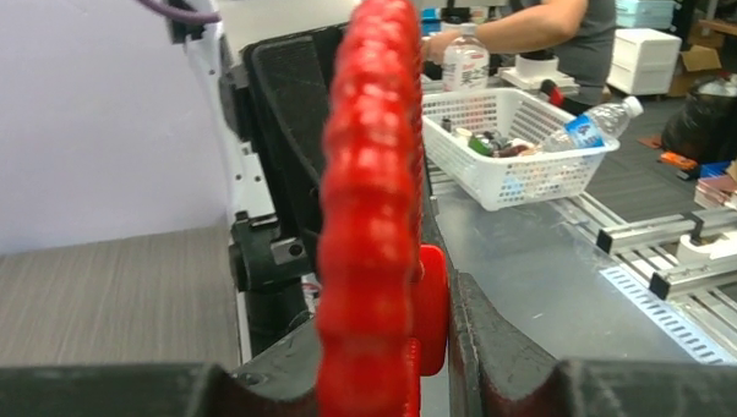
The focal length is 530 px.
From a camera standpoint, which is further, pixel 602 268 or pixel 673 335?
pixel 602 268

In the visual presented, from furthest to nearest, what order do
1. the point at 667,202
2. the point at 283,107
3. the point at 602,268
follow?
the point at 667,202
the point at 602,268
the point at 283,107

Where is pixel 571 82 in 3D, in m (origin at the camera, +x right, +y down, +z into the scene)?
(0.532, -0.331, 1.343)

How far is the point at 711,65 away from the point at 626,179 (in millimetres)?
1985

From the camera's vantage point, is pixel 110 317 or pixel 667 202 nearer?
pixel 110 317

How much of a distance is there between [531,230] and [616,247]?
0.124m

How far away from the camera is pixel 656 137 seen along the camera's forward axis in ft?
10.763

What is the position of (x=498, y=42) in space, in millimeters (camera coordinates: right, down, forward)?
(281, -358, 1117)

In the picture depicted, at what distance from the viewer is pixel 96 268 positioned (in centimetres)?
74.2

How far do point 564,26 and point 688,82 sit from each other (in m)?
3.493

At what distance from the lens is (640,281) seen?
0.669m

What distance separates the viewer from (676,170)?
2.835 meters

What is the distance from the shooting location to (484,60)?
1.066 meters

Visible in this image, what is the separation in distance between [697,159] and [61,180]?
3087 millimetres

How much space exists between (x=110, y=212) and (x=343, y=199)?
850mm

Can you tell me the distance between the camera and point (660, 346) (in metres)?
0.564

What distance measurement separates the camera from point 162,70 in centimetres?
75.4

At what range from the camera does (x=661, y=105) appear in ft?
12.601

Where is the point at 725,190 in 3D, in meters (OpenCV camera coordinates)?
(1.730, -0.090, 2.405)

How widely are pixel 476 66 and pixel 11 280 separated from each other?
2.792 feet

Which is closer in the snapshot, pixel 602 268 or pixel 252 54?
pixel 252 54

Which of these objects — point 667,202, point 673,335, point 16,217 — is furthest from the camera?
point 667,202

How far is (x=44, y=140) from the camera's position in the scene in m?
0.756
